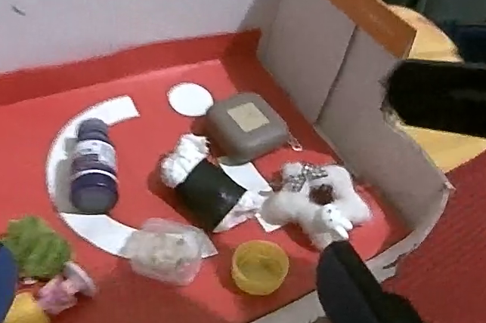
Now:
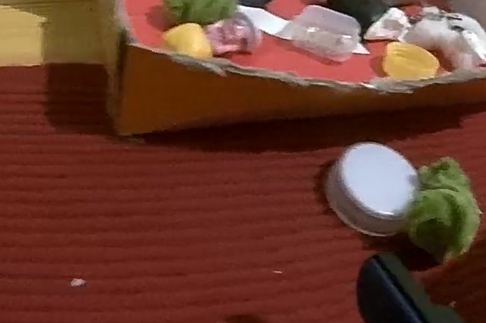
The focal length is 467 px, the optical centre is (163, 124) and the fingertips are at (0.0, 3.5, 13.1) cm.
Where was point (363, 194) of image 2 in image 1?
out of view
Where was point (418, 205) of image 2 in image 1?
out of view
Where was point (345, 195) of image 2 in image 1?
out of view
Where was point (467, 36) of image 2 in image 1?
[328, 211]
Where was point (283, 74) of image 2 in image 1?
out of view
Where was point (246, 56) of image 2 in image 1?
[82, 308]
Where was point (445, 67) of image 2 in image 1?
[303, 253]
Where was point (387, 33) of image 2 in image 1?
[240, 219]
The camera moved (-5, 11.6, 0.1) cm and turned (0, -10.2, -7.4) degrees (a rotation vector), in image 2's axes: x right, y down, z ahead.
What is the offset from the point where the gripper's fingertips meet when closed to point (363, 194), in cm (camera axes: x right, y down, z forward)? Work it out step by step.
In image 1: out of view, so can't triangulate
Depth ≈ 16.0 cm
Right of the camera ≈ 7.4 cm
Down from the camera ≈ 2.6 cm
Offset = (right, down, depth) − fingertips = (7.4, 2.6, 16.0) − (0.0, 3.5, 13.1) = (7.4, -0.9, 2.9) cm
Between the fingers? no
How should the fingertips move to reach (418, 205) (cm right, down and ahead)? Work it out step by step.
In image 1: out of view, so can't triangulate
Depth ≈ 14.7 cm
Right of the camera ≈ 9.1 cm
Down from the camera ≈ 2.9 cm
Offset = (right, down, depth) − fingertips = (9.1, 2.9, 14.7) − (0.0, 3.5, 13.1) = (9.1, -0.6, 1.6) cm
Between the fingers? no
